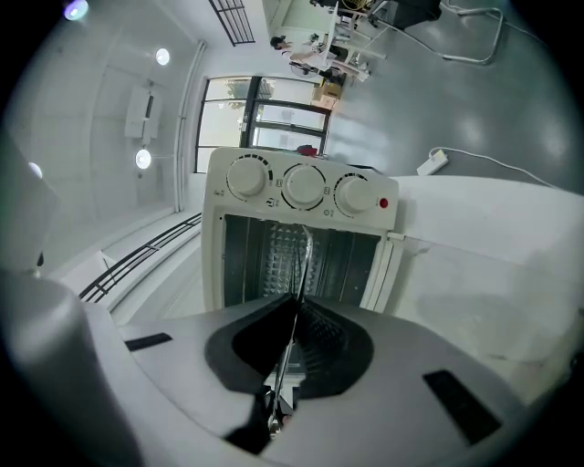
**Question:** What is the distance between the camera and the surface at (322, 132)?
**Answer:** Its depth is about 3.54 m.

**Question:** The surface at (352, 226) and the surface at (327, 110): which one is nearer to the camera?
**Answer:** Looks like the surface at (352, 226).

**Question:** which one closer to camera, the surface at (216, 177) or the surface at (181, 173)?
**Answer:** The closer one is the surface at (216, 177).

